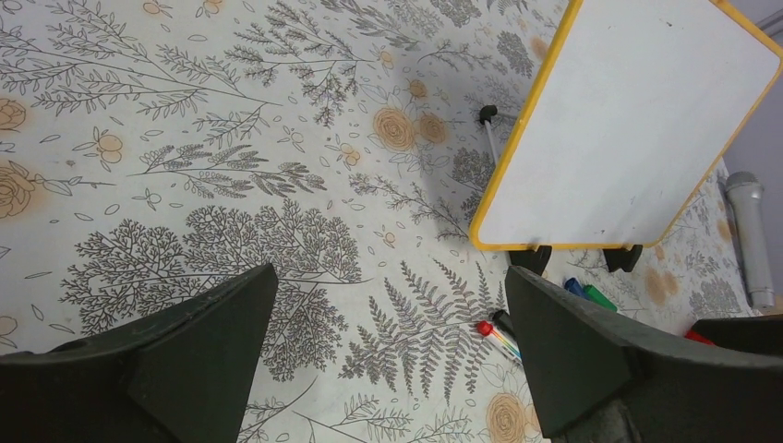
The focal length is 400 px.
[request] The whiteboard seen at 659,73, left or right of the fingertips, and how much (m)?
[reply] 0.197 m right, roughly.
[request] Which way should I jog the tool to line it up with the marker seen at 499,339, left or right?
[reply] Right, that's it.
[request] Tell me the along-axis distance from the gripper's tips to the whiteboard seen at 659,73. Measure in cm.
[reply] About 18.9 cm, forward only.
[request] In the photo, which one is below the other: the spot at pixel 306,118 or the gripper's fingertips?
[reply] In the photo, the gripper's fingertips are below the spot at pixel 306,118.
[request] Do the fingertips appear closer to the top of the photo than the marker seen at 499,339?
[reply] Yes.
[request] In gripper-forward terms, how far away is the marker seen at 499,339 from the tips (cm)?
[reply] Still 4.9 cm.
